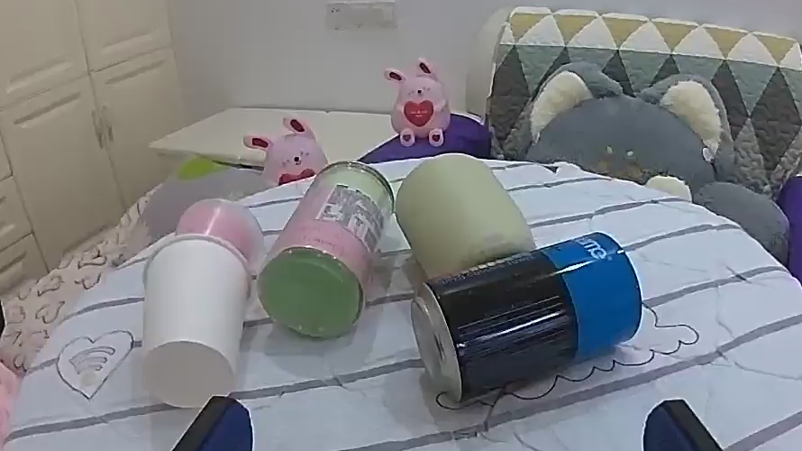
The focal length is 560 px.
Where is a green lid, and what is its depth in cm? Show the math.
Location: (311, 293)
Opposite edges: (263, 269), (358, 316)
Size in pixels = √((358 − 263)² + (316 − 269)²) = 106 px
Actual size ≈ 6.2 cm
Distance = focal length × actual size ÷ size in pixels = 560 × 6.2 ÷ 106 = 32.8 cm
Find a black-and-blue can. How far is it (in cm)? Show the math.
Location: (511, 322)
Opposite edges: (511, 257), (546, 375)
Size in pixels = √((546 − 511)² + (375 − 257)²) = 123 px
Actual size ≈ 6.2 cm
Distance = focal length × actual size ÷ size in pixels = 560 × 6.2 ÷ 123 = 28.2 cm
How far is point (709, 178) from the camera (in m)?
0.860
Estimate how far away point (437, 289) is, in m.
0.263
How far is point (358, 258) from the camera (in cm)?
32.1
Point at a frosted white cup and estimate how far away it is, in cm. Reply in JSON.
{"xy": [195, 280], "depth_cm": 28.6}
